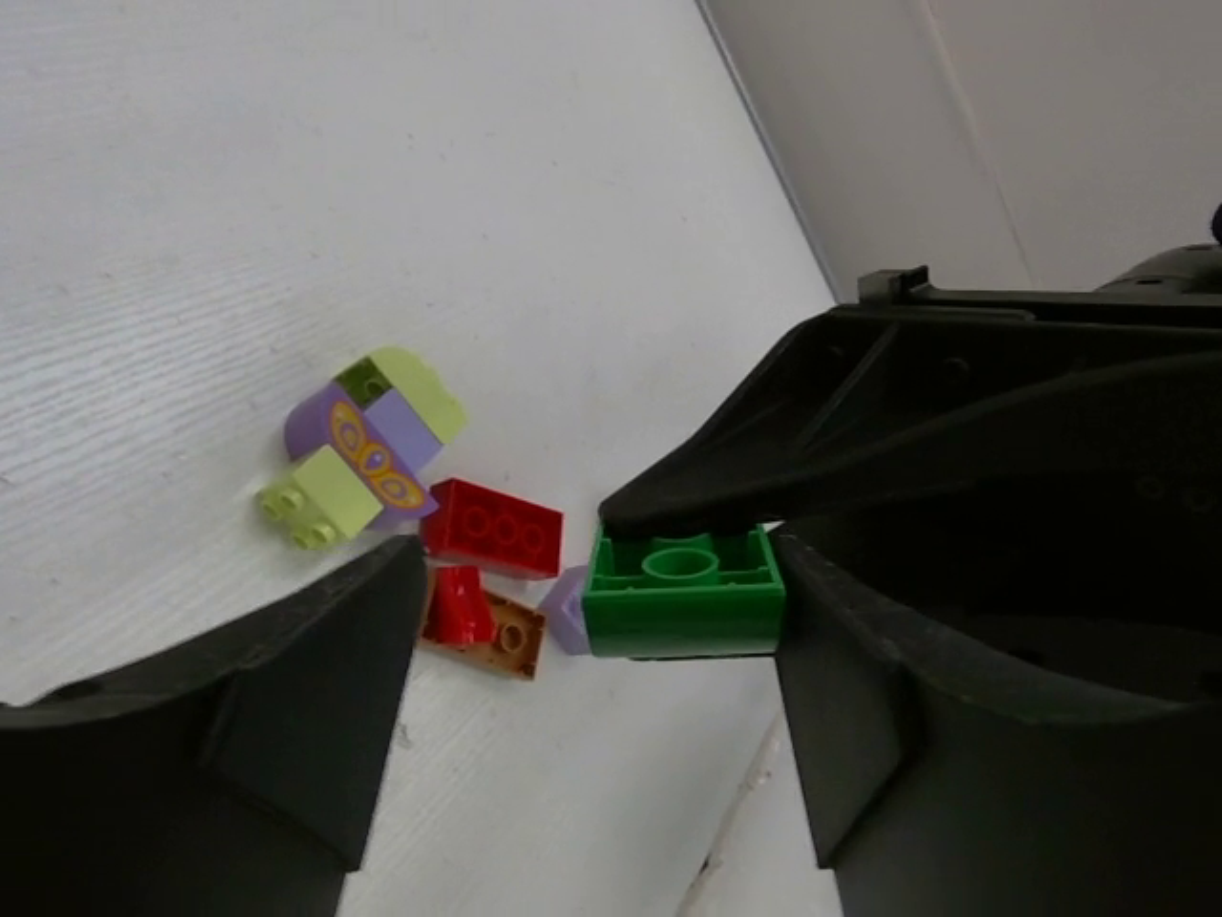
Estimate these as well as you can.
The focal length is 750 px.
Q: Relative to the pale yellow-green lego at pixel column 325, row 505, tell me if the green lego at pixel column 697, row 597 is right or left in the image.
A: right
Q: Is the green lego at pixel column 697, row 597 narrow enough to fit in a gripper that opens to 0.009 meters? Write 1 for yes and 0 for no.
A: 0
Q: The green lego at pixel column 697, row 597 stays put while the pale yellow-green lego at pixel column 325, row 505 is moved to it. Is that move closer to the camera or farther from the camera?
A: closer
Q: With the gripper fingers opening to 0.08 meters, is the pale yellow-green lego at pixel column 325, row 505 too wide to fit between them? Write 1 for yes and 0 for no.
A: 0
